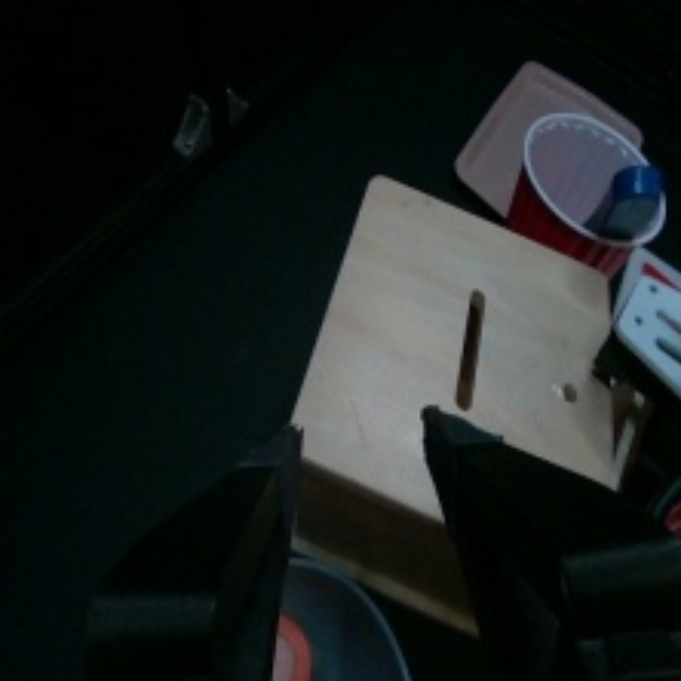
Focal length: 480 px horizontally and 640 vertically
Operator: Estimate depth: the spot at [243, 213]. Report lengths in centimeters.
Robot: 37.2 cm
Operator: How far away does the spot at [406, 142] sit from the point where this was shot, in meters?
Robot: 0.433 m
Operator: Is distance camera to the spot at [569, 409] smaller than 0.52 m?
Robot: yes
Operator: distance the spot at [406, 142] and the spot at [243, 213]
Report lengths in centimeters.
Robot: 15.8 cm
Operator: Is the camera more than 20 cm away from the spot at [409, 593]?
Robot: yes
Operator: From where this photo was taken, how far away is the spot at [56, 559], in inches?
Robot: 10.0 in
